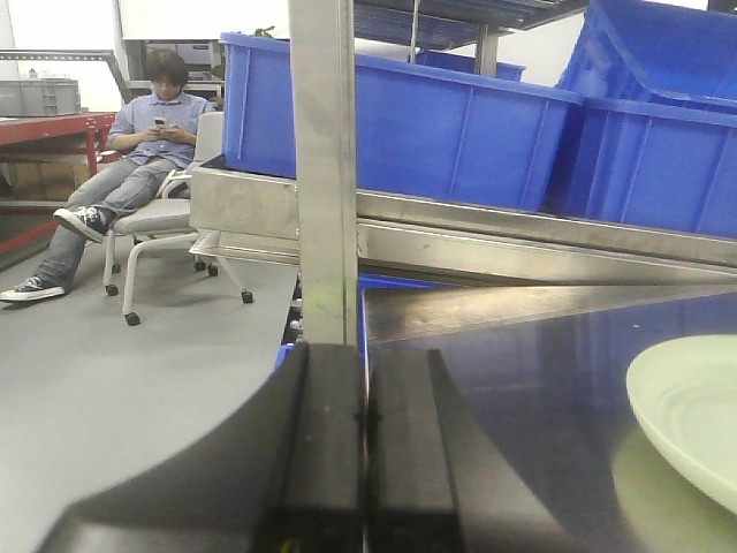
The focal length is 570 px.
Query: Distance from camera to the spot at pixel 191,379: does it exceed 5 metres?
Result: no
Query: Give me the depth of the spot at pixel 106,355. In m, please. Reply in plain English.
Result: Estimated at 2.167 metres.
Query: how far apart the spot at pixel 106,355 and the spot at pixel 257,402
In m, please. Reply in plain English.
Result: About 2.304 metres, straight-line.
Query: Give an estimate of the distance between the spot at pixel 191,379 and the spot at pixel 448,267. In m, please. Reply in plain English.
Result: ~1.604 metres
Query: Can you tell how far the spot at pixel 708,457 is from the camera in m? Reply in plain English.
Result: About 0.340 metres.
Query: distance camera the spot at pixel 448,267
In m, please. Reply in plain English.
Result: Somewhere near 0.634 metres.
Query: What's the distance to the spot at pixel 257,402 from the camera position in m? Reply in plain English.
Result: About 0.091 metres from the camera.
